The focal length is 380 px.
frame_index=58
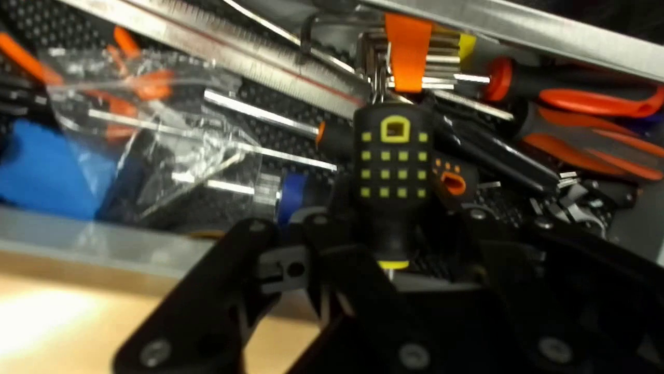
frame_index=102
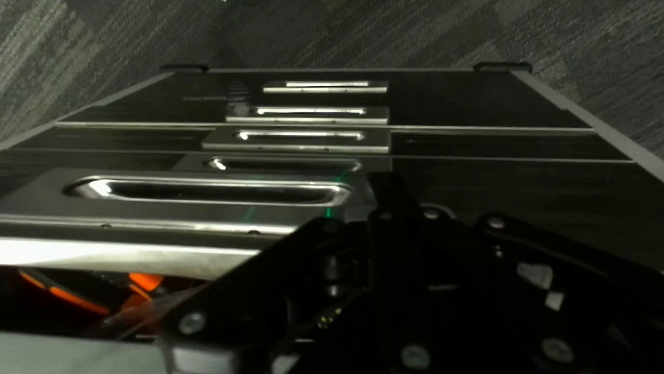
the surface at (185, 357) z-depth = 77 millimetres.
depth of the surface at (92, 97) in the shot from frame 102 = 1053 millimetres.
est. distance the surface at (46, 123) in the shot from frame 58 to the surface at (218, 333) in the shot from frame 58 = 259 millimetres.
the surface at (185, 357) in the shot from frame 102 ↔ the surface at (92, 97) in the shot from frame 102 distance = 1201 millimetres.
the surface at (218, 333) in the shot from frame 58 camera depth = 78 millimetres.
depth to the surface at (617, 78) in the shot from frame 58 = 256 millimetres.
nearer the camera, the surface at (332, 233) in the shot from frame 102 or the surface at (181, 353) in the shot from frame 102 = The surface at (181, 353) in the shot from frame 102.
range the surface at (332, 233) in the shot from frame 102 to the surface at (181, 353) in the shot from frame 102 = 53 millimetres.
